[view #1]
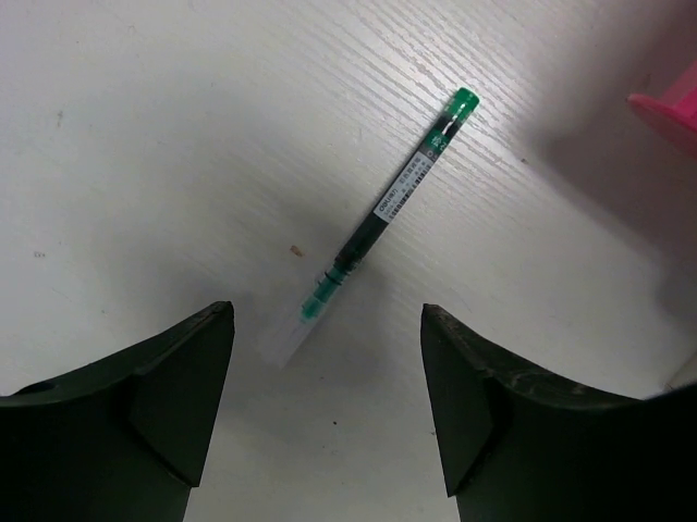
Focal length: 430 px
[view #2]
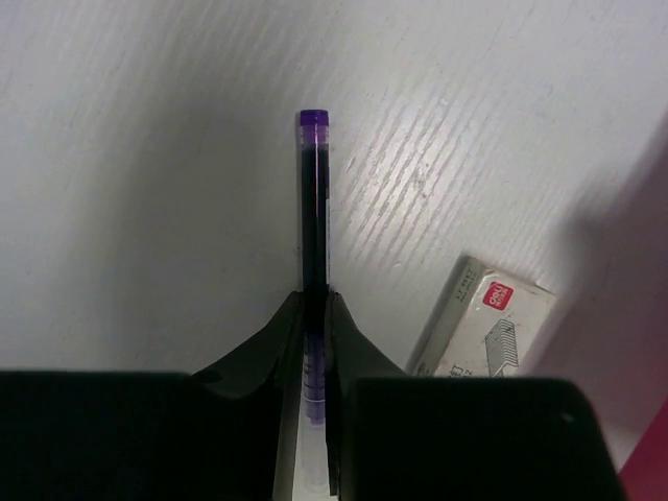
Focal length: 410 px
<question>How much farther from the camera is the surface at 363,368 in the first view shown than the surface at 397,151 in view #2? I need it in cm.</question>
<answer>6.0cm</answer>
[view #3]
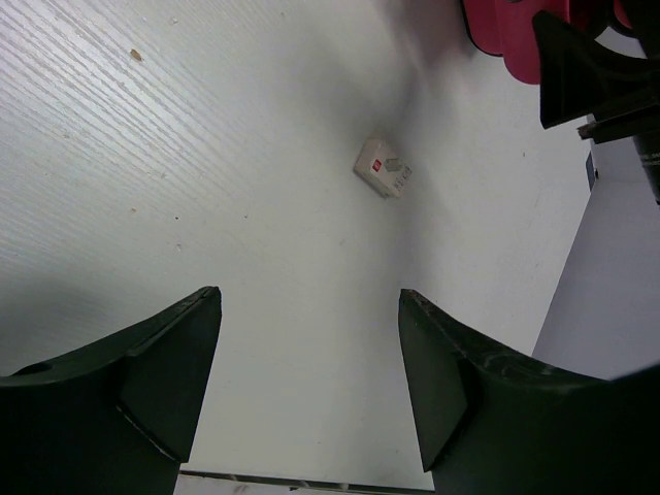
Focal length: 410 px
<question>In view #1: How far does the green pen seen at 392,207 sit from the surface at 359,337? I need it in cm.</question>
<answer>6.2cm</answer>
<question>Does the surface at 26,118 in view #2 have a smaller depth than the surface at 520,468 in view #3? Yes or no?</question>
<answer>no</answer>
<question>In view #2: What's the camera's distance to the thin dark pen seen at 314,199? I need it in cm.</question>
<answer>13.9cm</answer>
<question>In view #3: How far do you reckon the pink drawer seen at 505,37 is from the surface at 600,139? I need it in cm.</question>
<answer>11.7cm</answer>
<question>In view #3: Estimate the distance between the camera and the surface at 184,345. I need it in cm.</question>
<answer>11.2cm</answer>
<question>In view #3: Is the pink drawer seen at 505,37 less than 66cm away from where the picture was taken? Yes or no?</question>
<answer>yes</answer>
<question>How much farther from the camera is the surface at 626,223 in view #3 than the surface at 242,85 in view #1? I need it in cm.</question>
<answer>68.0cm</answer>
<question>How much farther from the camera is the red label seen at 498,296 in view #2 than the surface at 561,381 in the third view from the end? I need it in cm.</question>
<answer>5.7cm</answer>
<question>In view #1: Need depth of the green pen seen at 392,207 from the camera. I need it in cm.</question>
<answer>17.7cm</answer>
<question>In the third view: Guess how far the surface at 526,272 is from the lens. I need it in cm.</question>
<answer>67.5cm</answer>
